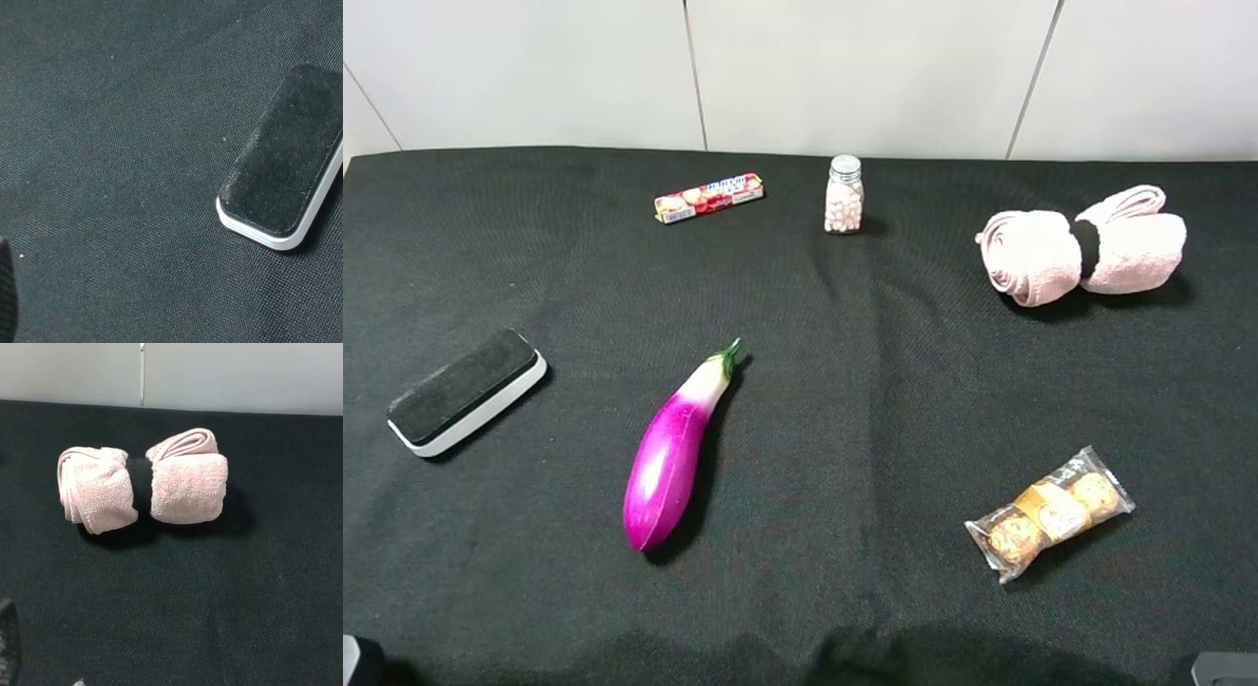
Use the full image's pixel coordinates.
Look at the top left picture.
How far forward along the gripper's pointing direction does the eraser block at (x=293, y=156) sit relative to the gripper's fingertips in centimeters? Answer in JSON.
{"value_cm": 16.6}

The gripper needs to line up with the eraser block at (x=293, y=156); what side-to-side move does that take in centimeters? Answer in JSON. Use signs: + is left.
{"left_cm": -4.6}

